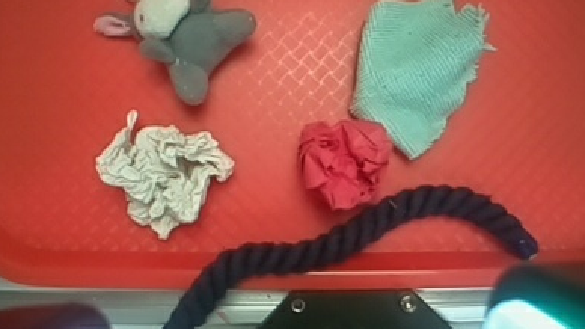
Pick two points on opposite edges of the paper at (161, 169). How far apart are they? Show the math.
Actual size ≈ 6.1 cm
Opposite edges: (116, 134), (204, 202)
Size in pixels = sqrt((204 - 116)^2 + (202 - 134)^2) = 111 px
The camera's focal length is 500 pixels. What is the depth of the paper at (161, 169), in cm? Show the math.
Depth = focal length * actual size / size in pixels = 500 * 6.1 / 111 = 27.5 cm
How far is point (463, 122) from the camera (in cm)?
27.6
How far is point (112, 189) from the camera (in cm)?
27.3
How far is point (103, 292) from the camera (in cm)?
27.2
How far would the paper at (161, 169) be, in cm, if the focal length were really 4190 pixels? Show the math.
Depth = focal length * actual size / size in pixels = 4190 * 6.1 / 111 = 230.3 cm
